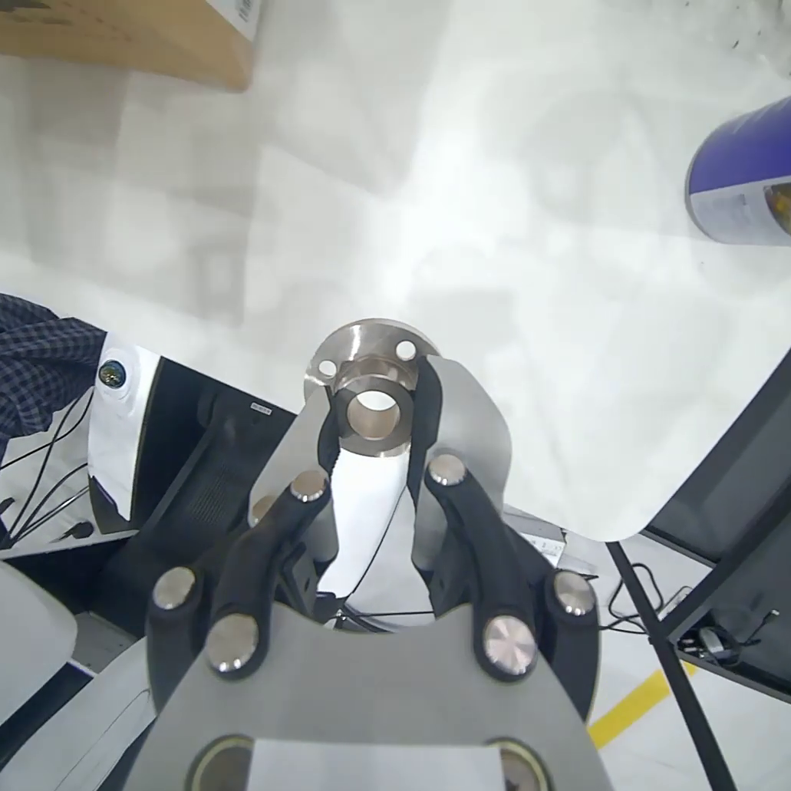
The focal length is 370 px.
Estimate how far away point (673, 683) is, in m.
0.452
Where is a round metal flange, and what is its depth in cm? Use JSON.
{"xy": [370, 355], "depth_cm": 12.8}
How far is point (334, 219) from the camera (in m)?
0.231
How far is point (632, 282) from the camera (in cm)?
20.7
